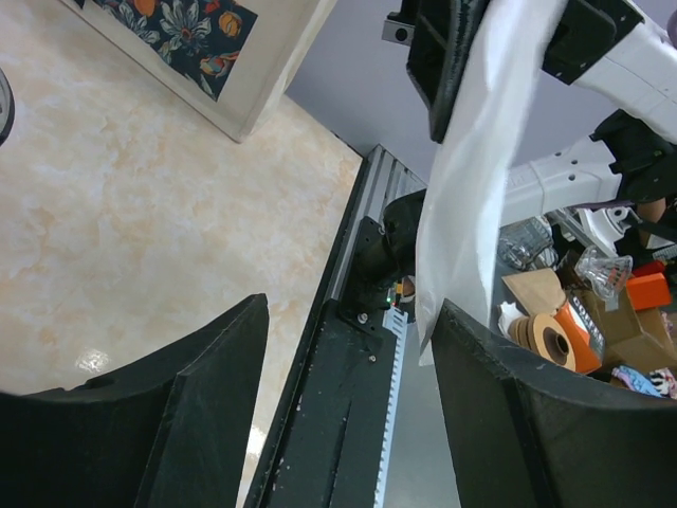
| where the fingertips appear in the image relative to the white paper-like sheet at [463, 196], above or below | below |
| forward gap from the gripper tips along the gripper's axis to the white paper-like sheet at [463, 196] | 20 mm |
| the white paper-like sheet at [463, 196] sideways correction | right 38 mm |
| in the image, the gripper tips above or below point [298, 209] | below |
